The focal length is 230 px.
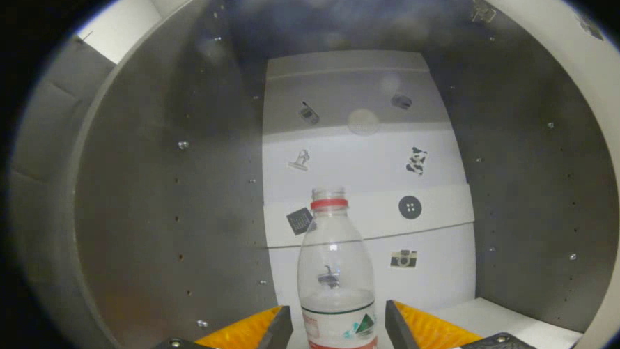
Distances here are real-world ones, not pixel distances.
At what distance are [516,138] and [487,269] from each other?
9.20 inches

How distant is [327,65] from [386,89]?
0.144 meters

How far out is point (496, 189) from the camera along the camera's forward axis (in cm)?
22.9

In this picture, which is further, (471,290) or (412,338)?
(471,290)

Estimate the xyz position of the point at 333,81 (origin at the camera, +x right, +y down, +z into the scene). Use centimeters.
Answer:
(4.2, -21.8, 41.3)

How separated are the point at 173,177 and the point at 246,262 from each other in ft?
0.510

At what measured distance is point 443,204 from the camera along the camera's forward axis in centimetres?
30.1

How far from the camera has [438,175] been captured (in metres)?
0.318

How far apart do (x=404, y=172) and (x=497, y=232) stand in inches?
7.30

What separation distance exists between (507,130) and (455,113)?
14.4 cm

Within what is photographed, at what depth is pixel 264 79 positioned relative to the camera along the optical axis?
0.424m

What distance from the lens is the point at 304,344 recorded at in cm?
22.4

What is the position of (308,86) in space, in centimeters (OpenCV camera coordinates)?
(-0.7, -20.5, 41.7)

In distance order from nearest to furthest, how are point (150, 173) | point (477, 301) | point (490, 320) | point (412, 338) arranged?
point (412, 338) → point (150, 173) → point (490, 320) → point (477, 301)

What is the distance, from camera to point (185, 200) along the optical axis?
0.534 ft

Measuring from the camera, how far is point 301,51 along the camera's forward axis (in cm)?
43.6

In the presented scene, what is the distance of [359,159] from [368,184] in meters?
0.051

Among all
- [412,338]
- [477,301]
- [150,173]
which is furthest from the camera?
[477,301]

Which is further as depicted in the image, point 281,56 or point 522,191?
point 281,56

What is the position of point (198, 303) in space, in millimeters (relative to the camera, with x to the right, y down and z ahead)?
(-97, 115, 134)

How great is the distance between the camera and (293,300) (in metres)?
0.295

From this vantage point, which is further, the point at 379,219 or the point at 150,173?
the point at 379,219

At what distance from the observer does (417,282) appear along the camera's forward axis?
0.274 m
